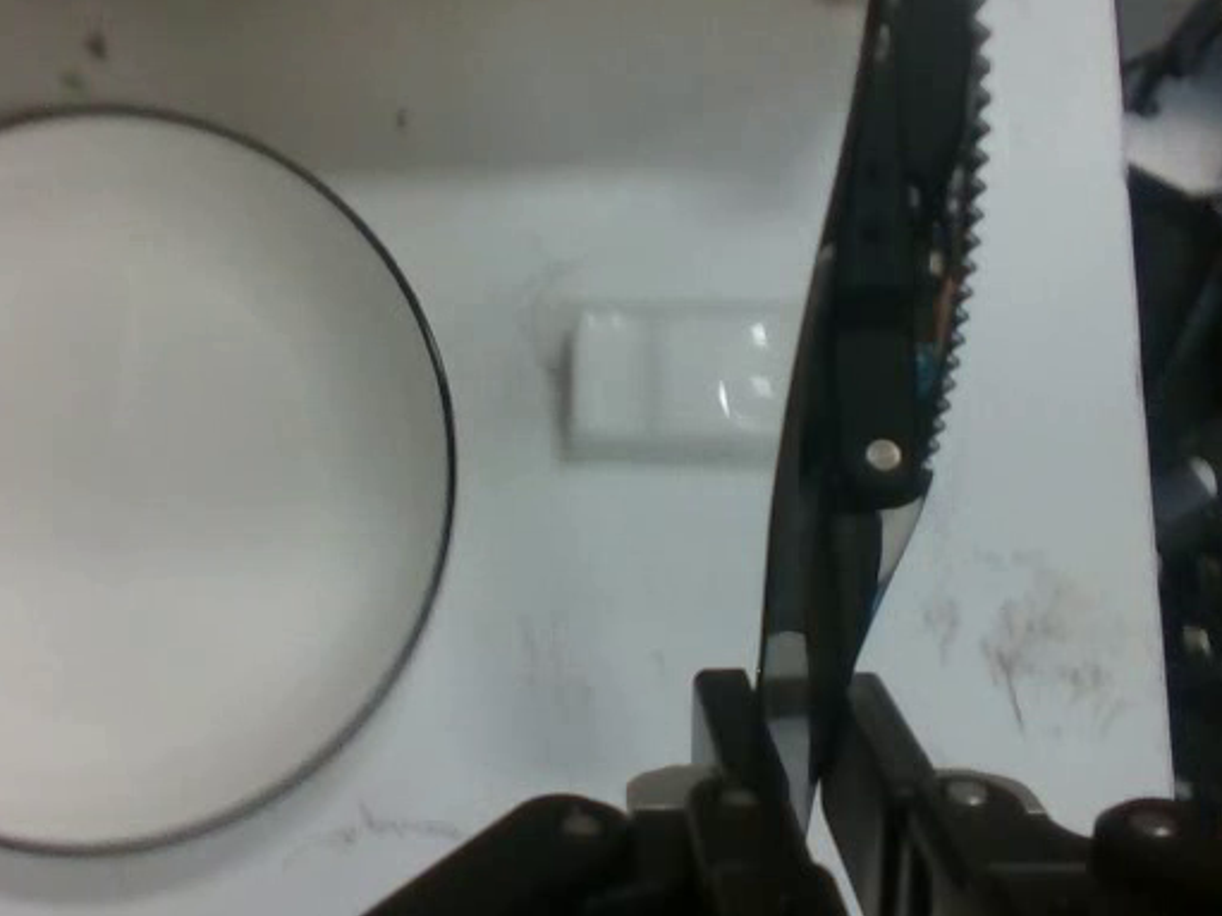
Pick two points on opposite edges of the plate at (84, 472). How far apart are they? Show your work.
Physical span ~ 17.8 cm
Edges: (120, 106), (120, 850)
Span in the image = 850 - 106 = 744 px
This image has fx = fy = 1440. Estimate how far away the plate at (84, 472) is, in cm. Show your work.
Depth = focal length * physical span / span in the image = 1440 * 17.8 / 744 = 34.5 cm
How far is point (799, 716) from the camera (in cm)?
16.7
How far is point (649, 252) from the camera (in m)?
0.371
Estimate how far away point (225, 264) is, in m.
0.366
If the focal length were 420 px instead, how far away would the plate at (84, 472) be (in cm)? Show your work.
Depth = focal length * physical span / span in the image = 420 * 17.8 / 744 = 10.0 cm
